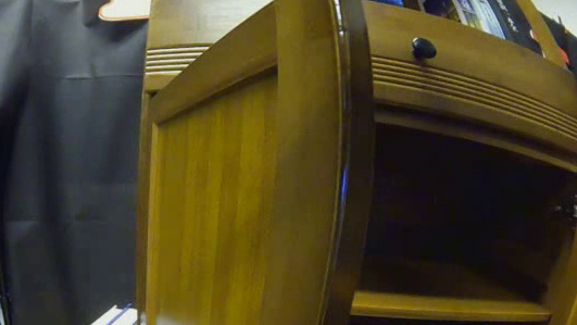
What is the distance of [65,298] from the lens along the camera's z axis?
0.62 meters

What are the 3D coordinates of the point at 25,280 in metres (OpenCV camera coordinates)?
(-0.560, 0.267, 0.546)

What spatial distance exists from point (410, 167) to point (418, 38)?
35.5cm

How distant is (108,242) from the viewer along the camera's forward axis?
685mm

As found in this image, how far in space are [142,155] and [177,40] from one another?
148 millimetres

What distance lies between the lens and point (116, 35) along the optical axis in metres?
0.73

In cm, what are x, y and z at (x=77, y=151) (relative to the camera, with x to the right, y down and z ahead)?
(-46.0, -5.0, 67.8)

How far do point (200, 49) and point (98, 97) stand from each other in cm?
50.6

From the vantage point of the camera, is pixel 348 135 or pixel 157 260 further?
pixel 157 260

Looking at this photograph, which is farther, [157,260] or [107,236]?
[107,236]

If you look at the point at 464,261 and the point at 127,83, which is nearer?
the point at 464,261

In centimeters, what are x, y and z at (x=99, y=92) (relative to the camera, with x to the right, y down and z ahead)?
(-41.4, -20.8, 71.4)

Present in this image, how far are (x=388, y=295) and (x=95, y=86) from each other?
75.6cm

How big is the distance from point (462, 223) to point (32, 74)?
3.148ft

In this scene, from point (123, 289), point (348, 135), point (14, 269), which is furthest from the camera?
point (123, 289)

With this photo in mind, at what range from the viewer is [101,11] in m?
0.72

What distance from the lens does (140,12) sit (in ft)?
2.38

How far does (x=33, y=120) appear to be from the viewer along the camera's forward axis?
0.60 meters

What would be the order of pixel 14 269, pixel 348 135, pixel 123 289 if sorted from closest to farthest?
1. pixel 348 135
2. pixel 14 269
3. pixel 123 289

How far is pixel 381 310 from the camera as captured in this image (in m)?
0.33

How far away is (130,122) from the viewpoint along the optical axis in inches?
28.64

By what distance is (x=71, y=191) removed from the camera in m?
0.66

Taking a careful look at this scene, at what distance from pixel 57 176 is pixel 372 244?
26.88 inches
